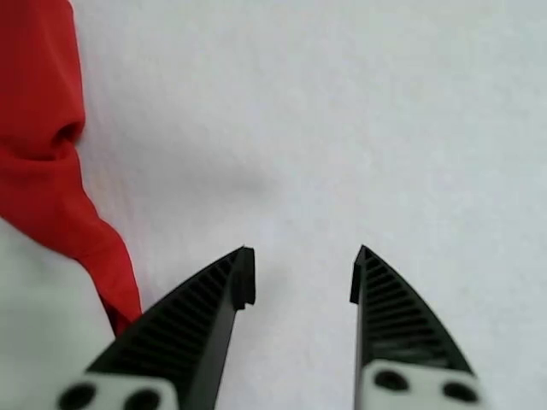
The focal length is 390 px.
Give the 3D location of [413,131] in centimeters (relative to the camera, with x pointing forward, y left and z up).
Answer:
(15.7, -5.7, 3.0)

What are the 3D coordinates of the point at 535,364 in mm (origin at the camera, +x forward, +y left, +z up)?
(178, -121, -74)

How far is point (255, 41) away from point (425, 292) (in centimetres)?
12.9

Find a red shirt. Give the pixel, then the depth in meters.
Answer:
[48,153], 0.133 meters

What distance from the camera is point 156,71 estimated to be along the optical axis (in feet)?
0.51

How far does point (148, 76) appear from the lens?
0.16 meters

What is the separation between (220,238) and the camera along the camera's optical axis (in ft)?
0.56

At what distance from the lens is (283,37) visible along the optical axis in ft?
0.50

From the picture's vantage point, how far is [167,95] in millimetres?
158

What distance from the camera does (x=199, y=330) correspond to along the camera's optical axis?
0.09 m

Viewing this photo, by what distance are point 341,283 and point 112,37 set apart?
140 millimetres

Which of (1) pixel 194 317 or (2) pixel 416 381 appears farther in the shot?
(1) pixel 194 317

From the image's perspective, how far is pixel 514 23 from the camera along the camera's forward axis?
147mm

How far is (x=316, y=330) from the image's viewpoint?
0.586 ft

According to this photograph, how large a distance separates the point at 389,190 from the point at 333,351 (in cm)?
7.9

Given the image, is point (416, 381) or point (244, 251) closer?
point (416, 381)

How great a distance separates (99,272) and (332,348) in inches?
4.24

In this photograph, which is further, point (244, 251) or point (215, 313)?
point (244, 251)
